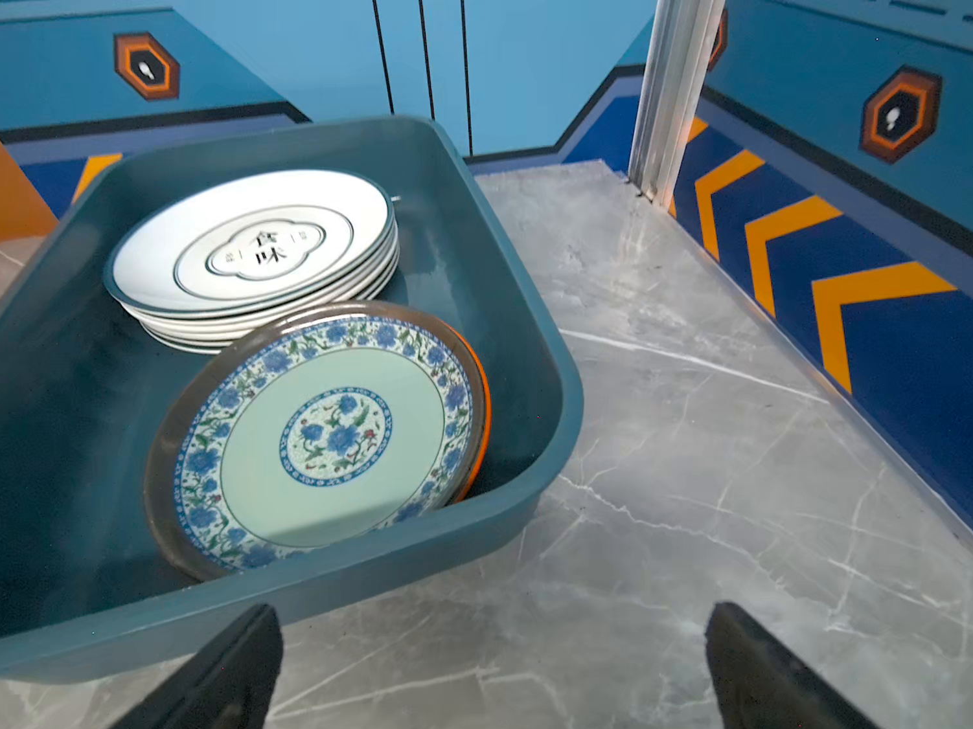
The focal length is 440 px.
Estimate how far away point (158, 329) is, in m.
0.256
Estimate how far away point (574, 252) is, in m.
0.359
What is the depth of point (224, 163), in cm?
35.6
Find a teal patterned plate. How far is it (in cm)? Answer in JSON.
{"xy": [322, 435], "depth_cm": 21.6}
